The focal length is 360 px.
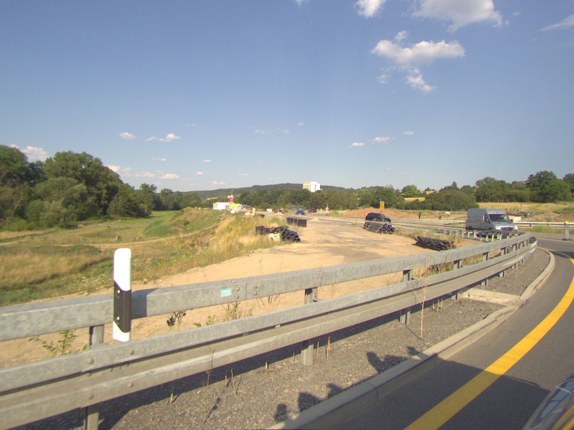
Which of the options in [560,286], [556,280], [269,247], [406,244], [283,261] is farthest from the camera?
[406,244]

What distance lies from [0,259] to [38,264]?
24.4 ft

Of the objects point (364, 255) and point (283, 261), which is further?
point (364, 255)

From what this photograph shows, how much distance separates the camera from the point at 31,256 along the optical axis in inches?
2204

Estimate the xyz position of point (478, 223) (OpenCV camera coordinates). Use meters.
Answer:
(18.46, 0.73, 34.62)

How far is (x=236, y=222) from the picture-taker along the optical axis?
250 feet

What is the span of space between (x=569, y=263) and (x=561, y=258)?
65.1 inches

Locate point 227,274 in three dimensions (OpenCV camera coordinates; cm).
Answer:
(-211, 204, 1275)

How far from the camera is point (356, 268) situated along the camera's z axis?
14849 mm

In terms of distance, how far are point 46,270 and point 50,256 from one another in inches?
502

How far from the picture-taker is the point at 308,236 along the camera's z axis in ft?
121

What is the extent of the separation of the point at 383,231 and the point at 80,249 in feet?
165

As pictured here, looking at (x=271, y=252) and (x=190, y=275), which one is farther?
(x=271, y=252)

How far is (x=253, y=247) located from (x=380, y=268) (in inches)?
533

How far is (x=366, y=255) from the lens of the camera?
67.2 feet

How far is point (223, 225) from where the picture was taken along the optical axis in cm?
7934

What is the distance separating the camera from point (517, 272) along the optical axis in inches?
379

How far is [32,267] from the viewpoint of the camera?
1873 inches

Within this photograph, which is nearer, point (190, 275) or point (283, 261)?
point (190, 275)

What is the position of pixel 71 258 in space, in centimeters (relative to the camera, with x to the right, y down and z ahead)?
(-3278, 640, 5390)

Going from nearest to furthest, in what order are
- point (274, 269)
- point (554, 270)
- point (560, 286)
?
1. point (560, 286)
2. point (554, 270)
3. point (274, 269)

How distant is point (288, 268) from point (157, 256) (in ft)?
162

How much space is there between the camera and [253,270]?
13.9 metres
